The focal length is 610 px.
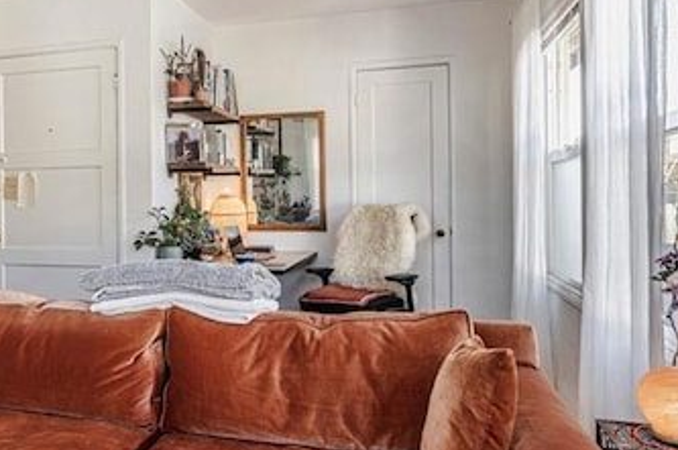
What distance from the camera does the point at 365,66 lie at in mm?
4719

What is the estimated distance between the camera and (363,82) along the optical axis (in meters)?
4.73

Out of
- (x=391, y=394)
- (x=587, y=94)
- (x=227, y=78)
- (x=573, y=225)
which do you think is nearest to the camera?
(x=391, y=394)

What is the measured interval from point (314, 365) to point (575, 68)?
7.39 ft

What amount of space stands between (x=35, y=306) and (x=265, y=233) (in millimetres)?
2783

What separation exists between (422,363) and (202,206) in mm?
3152

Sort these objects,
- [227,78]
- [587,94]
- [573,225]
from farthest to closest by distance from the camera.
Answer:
1. [227,78]
2. [573,225]
3. [587,94]

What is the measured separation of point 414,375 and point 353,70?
3.34 m

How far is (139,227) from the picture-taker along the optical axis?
3653mm

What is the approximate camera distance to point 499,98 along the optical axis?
4619 mm

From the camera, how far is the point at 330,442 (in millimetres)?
1803

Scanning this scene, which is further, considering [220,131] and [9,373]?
[220,131]

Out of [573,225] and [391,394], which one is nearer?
[391,394]

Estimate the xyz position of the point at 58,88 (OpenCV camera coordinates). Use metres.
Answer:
(-1.83, -0.89, 3.68)

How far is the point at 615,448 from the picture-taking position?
1.65 meters

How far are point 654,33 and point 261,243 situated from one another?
3.29m

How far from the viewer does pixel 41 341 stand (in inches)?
77.3

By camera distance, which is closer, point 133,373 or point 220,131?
point 133,373

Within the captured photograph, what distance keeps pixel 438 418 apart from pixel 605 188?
1.11 m

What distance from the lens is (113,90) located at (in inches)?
143

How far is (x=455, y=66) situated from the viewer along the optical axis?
4.64 m

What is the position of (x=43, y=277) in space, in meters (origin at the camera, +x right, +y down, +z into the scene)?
(-1.95, 0.35, 3.74)

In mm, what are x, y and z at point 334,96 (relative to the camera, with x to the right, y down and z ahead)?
(-58, -990, 4754)
